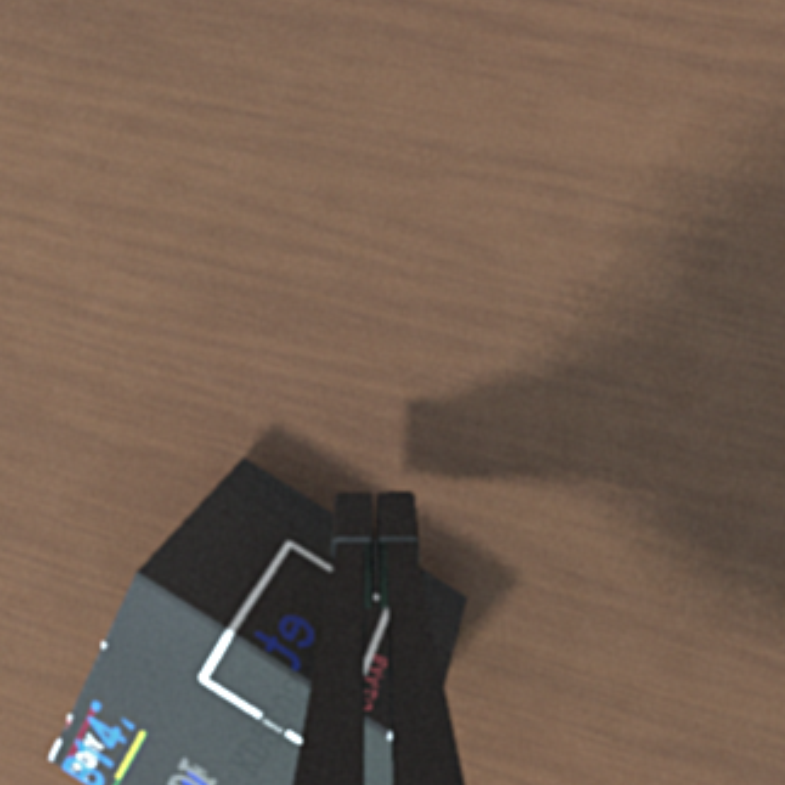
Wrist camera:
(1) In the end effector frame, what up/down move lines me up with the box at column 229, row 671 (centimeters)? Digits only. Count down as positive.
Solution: +2.2
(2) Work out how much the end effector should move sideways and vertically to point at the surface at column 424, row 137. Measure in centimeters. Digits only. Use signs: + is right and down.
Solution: +0.9, -6.7
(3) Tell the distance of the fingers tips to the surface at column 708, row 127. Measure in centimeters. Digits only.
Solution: 9.3
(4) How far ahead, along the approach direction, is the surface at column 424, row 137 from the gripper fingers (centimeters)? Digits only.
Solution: 3.2
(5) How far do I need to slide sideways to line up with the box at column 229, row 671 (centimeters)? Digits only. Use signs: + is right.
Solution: -2.8
